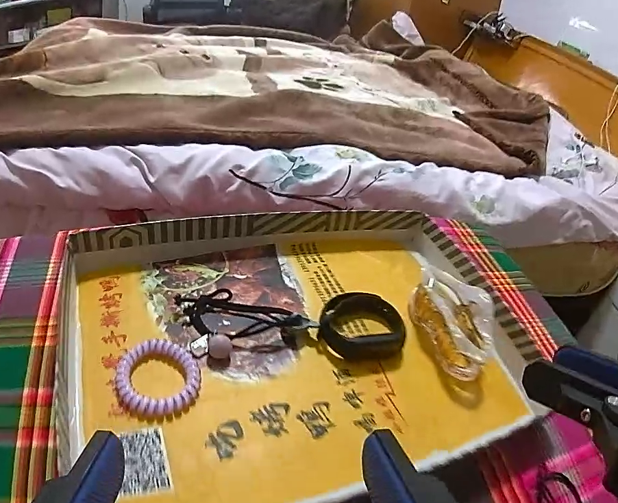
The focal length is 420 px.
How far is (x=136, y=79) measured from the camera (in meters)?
0.845

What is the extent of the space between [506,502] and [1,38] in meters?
2.813

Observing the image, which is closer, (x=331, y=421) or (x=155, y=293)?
(x=331, y=421)

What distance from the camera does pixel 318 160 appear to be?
675mm

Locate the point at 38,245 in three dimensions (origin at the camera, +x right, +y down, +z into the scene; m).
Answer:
(-0.237, -0.014, 0.319)

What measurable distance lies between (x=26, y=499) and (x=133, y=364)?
0.107 meters

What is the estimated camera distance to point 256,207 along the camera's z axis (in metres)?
0.627

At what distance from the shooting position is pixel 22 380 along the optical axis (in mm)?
213

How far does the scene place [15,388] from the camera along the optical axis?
0.681 ft

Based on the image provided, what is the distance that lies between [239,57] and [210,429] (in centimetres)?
115.9

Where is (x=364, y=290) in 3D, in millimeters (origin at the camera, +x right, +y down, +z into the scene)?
(46, 31, 346)

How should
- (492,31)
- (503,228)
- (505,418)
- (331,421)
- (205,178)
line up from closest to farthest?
(331,421) → (505,418) → (205,178) → (503,228) → (492,31)

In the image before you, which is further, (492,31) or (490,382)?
(492,31)

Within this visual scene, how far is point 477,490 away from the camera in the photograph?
221mm

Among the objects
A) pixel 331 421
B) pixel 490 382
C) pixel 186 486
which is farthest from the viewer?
pixel 490 382

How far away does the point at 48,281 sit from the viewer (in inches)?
11.32

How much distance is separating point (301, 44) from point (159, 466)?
185.7cm

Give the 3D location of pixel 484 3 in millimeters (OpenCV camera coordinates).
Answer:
(995, -1390, 1884)

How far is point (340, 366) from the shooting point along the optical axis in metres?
0.275

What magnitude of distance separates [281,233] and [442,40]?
6.925 ft

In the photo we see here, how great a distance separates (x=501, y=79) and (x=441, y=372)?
2017 millimetres

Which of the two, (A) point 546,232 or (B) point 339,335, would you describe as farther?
(A) point 546,232

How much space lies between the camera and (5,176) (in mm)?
498
